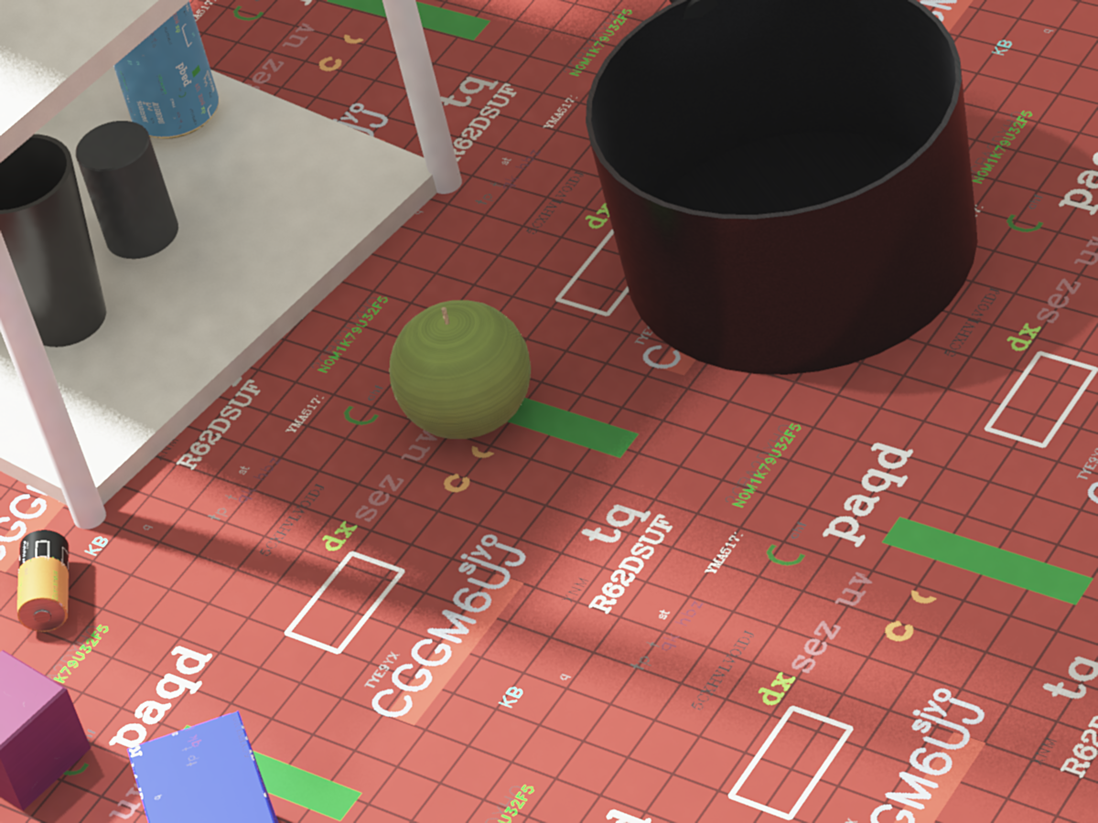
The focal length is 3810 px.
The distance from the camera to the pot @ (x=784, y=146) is 2.15 meters.
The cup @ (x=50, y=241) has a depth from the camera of 2.06 meters.
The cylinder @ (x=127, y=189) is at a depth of 2.13 meters.
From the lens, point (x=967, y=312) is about 2.03 meters away.
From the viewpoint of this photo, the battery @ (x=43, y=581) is 1.97 meters away.
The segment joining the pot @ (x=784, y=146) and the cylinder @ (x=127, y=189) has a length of 0.37 meters.
